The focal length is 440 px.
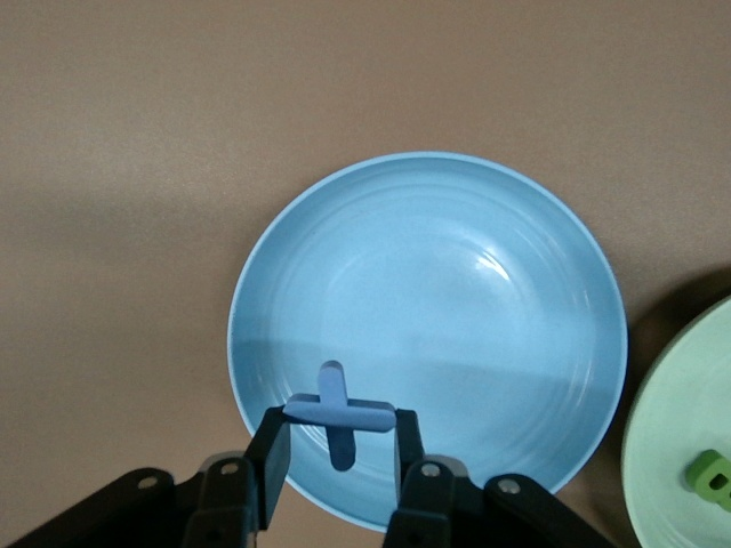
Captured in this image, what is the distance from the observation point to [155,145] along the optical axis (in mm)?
240

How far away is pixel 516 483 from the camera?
0.353 feet

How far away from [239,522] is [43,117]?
25.8 centimetres

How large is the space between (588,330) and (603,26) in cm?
15.1

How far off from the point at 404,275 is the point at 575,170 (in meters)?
0.10

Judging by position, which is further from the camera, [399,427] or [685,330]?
[685,330]

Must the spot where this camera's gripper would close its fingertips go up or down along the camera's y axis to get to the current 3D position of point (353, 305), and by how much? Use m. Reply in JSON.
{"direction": "up", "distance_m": 0.048}

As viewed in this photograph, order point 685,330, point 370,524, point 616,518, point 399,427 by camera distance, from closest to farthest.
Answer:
1. point 399,427
2. point 685,330
3. point 370,524
4. point 616,518

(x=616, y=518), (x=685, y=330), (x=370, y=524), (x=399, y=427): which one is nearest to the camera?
(x=399, y=427)

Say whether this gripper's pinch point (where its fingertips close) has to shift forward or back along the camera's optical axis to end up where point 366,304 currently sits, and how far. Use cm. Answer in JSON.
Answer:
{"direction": "forward", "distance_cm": 7.4}

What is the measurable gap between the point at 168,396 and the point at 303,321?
96mm

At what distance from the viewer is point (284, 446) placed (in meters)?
0.15

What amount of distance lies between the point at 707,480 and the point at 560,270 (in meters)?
0.14

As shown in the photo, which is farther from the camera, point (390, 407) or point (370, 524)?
point (370, 524)

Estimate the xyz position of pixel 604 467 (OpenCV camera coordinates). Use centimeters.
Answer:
(13.3, 10.7, 24.8)

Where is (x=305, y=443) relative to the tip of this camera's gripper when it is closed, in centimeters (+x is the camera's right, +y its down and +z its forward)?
(-2.4, 2.8, 7.7)

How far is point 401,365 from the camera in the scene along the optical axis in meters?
0.24

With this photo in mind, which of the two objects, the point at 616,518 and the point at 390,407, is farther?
the point at 616,518

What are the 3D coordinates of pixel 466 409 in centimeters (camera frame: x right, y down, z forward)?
(5.4, 7.2, 24.3)

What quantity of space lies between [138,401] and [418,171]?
20.8 centimetres

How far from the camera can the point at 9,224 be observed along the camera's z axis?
25.2 cm

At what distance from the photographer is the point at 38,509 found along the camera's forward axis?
27.4cm

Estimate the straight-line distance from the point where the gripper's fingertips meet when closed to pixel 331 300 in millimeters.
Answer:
91

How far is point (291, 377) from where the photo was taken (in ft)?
0.80

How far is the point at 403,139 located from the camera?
232 millimetres

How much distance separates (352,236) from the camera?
233mm

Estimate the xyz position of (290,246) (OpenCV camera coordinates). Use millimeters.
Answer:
(-40, -17, 227)
